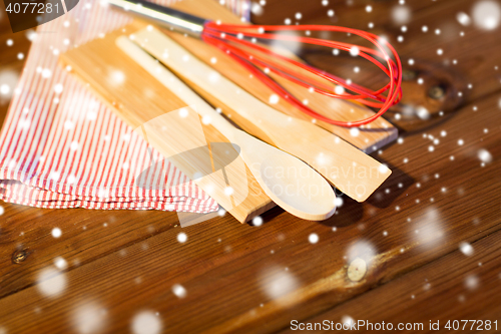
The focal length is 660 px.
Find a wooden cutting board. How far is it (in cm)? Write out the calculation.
Location: (168, 124)
Edges: (80, 46), (263, 211)
Apparent span = sqrt((263 - 80)**2 + (211 - 46)**2) = 246 px
Physical span ~ 22.9 cm
Distance from the camera = focal length * physical span / apparent span = 660 * 22.9 / 246 = 61.4 cm
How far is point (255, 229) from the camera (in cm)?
56.6
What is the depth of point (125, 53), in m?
0.69
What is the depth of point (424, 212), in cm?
56.6
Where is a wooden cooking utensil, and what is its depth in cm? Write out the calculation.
Location: (274, 121)
Edges: (135, 33), (378, 186)
Apparent span = sqrt((378 - 135)**2 + (186 - 33)**2) = 287 px
Physical span ~ 26.0 cm
Distance from the camera = focal length * physical span / apparent span = 660 * 26.0 / 287 = 59.8 cm
